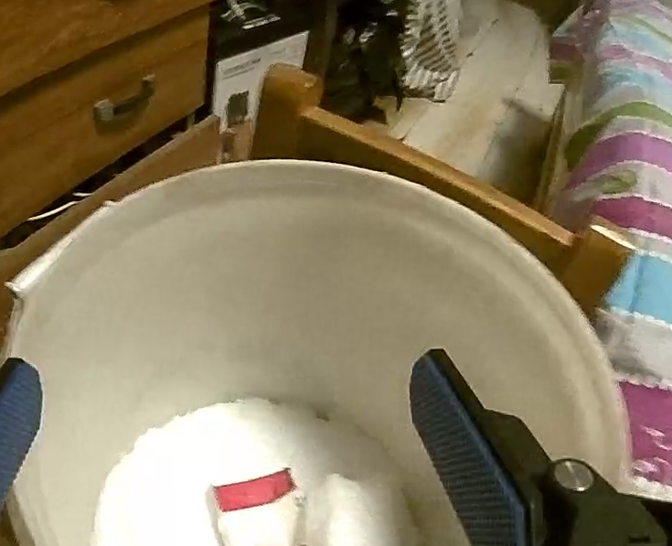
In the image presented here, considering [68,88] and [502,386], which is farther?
[68,88]

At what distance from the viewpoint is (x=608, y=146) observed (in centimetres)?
47.1

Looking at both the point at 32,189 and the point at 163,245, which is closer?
the point at 163,245

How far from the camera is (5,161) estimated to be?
0.488 metres

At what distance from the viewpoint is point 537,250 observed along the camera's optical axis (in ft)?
0.991

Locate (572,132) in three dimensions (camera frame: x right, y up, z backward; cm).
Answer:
(27.5, 15.1, -58.7)

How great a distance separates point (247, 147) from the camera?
953mm

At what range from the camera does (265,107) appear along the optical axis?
0.328m

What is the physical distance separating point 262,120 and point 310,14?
0.642 meters

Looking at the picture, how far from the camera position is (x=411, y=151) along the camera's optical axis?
32.5cm

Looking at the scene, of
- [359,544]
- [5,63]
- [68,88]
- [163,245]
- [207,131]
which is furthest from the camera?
[207,131]

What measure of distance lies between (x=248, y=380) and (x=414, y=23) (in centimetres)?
91.8

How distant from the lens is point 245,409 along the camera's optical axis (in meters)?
0.365

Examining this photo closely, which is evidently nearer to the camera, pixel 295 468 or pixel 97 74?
pixel 295 468

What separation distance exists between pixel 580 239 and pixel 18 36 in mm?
476

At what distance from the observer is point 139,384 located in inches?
11.66

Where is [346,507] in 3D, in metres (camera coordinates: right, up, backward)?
(0.011, -0.136, -0.310)

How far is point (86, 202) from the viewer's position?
629 millimetres

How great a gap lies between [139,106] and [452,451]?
25.73 inches

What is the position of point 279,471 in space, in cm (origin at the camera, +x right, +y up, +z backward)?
(-3.2, -12.5, -33.8)

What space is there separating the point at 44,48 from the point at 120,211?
0.350m

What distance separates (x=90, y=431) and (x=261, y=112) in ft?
0.684

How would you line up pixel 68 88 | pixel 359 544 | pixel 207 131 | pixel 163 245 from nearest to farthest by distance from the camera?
1. pixel 163 245
2. pixel 359 544
3. pixel 68 88
4. pixel 207 131
